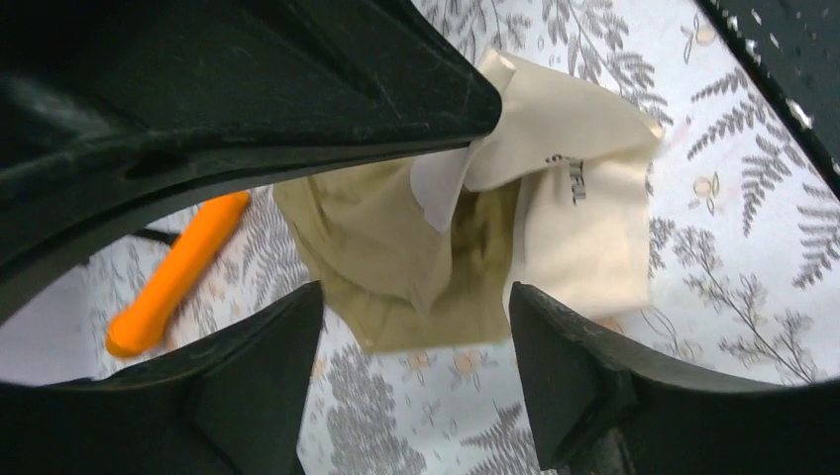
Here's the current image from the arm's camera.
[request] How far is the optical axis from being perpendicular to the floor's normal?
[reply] approx. 57 deg
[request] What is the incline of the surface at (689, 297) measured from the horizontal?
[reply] approx. 0 deg
